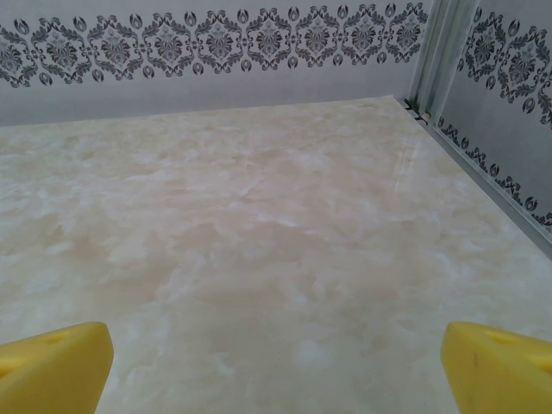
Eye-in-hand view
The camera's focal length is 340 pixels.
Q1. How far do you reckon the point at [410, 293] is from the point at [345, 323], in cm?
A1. Just about 5.4 cm.

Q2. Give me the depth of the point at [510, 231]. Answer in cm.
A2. 27.9 cm, roughly.

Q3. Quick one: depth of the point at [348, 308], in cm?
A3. The point at [348, 308] sits about 22.2 cm away.

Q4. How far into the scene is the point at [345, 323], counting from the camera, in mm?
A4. About 214 mm from the camera.

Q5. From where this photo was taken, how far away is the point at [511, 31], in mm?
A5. Depth: 361 mm.

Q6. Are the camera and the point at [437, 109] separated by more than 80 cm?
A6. nope

